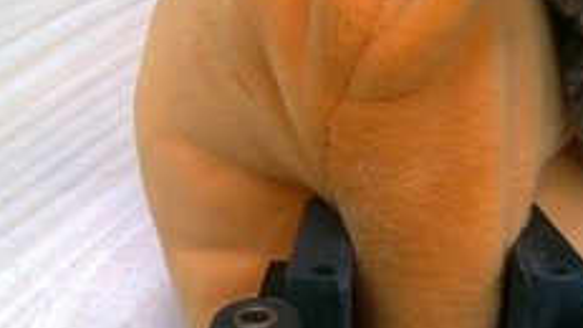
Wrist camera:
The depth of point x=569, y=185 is 0.094 m.
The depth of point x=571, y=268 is 0.070 m.
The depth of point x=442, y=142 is 0.073 m.
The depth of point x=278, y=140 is 0.088 m.
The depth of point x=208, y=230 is 0.107 m.
